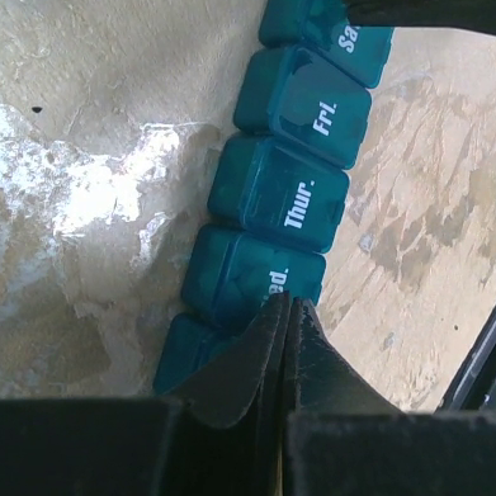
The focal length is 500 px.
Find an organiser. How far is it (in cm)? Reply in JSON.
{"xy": [297, 98], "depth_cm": 14.6}
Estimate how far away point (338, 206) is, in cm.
16.2
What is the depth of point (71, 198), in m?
0.13
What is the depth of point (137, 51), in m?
0.13
